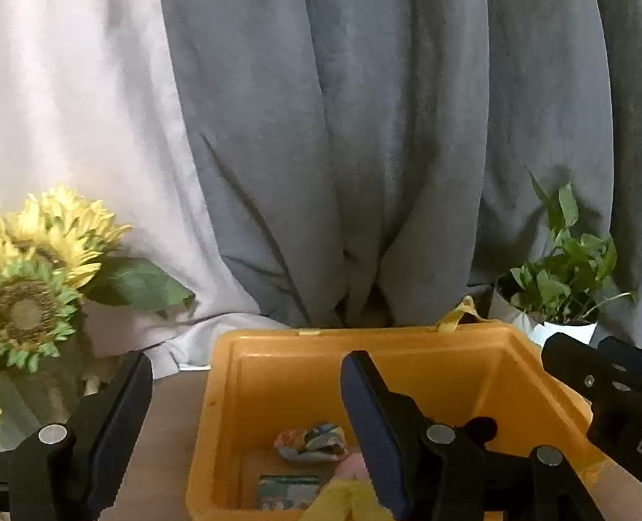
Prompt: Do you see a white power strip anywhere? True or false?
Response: false

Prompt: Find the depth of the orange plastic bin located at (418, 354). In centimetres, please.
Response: ~34.3 cm

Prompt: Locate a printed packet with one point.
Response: (288, 492)

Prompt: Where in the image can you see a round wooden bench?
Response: I don't see the round wooden bench anywhere in the frame.

